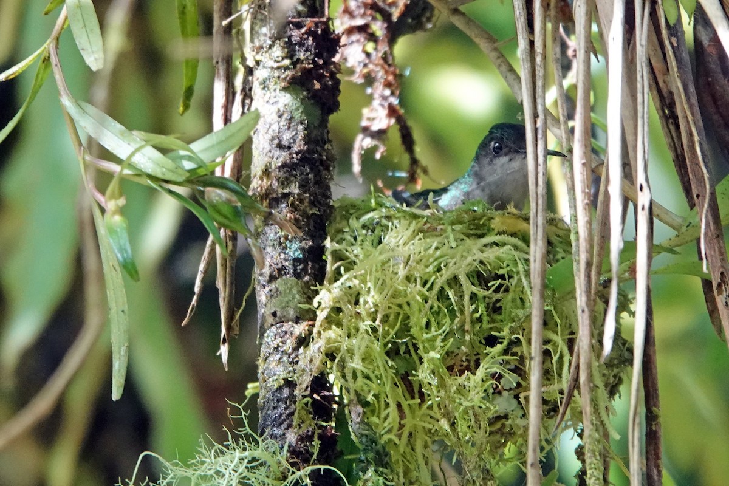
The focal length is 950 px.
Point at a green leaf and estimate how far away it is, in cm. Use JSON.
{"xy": [113, 305], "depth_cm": 31.0}
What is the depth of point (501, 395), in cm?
33.7
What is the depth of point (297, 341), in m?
0.338
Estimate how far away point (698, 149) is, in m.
0.302
